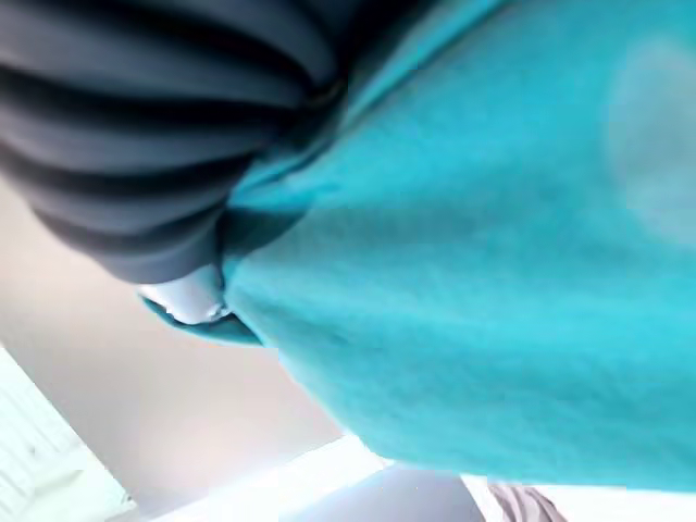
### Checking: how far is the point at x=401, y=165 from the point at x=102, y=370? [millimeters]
approximately 807 millimeters

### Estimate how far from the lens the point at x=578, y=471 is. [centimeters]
approximately 8.8 centimeters

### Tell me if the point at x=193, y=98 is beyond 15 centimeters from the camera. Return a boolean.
false

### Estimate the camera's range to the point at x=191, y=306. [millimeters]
approximately 112 millimeters

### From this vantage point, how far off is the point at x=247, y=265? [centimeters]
approximately 9.7 centimeters

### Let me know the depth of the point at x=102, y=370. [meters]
approximately 0.690 meters

